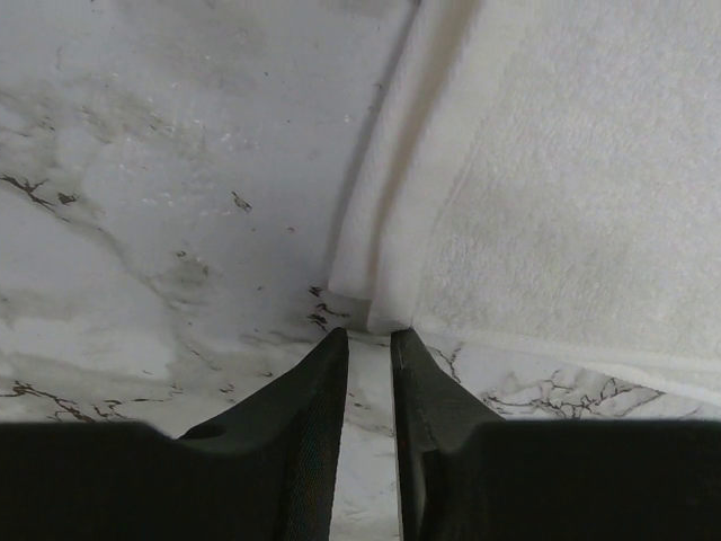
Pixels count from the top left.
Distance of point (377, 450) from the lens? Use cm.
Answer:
18.2
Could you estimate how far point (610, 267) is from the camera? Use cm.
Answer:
14.6
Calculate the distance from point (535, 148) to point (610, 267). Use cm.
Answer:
4.9
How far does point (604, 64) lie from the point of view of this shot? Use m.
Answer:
0.114
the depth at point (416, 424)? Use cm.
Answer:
7.7
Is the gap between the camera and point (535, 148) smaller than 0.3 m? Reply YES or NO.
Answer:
YES
